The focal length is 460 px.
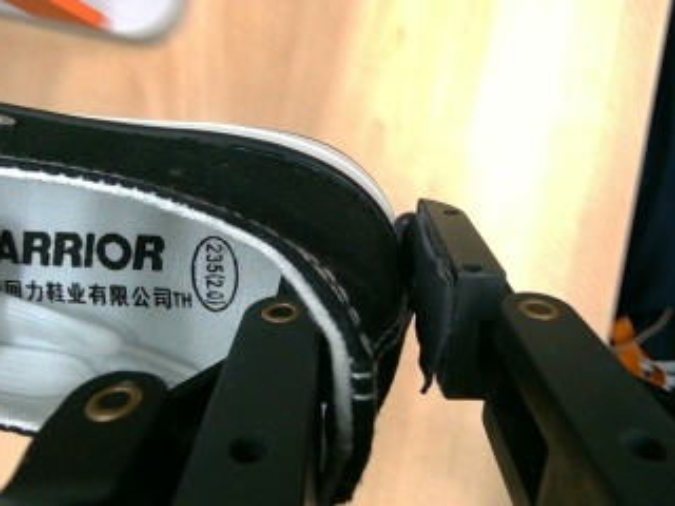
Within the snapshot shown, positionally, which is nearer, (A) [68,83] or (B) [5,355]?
(B) [5,355]

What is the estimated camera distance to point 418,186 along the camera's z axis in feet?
0.738

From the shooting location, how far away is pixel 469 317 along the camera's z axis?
0.082 meters

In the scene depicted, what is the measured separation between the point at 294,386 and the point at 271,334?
0.045ft

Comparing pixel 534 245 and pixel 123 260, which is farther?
pixel 534 245

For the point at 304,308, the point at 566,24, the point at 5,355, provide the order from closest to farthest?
the point at 304,308, the point at 5,355, the point at 566,24

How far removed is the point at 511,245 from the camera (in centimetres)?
22.4

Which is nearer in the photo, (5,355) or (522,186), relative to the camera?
(5,355)

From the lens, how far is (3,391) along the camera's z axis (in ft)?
0.403

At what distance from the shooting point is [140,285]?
0.124 metres

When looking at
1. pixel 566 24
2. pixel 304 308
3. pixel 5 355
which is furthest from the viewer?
pixel 566 24

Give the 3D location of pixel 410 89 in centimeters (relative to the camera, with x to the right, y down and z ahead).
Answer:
(3.6, -8.0, 22.2)

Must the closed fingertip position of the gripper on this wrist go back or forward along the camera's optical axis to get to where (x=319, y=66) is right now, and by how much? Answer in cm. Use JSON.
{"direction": "forward", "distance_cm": 11.2}

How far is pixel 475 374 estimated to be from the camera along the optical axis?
86mm

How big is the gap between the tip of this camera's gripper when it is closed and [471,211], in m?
0.127

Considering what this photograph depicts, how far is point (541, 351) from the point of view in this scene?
66 mm

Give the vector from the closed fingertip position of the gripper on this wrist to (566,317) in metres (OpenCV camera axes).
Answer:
(0.024, 0.004, -0.037)

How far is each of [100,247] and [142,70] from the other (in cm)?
14.6

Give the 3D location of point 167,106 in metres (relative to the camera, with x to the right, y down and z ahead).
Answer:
(-0.084, -0.073, 0.228)

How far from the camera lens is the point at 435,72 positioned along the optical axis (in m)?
0.221

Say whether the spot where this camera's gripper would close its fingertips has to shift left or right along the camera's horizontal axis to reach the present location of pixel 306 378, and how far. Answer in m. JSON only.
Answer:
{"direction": "left", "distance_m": 0.019}

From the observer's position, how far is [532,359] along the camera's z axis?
0.065 m

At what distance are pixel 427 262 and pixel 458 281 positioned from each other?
1.5 cm

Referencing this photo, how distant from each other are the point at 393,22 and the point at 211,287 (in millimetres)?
168

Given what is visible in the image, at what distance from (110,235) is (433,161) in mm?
154

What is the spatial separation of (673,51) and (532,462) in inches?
10.90

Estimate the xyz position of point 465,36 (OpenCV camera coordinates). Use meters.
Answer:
(0.062, -0.106, 0.220)
